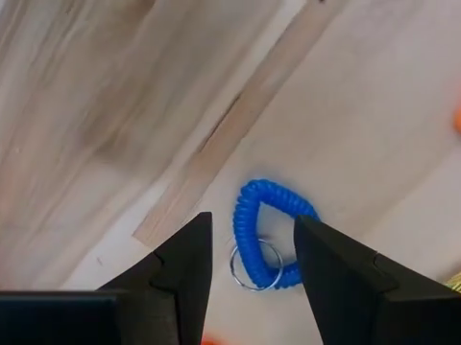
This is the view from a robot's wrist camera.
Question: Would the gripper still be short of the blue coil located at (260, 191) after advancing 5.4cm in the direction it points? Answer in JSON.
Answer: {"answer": false}

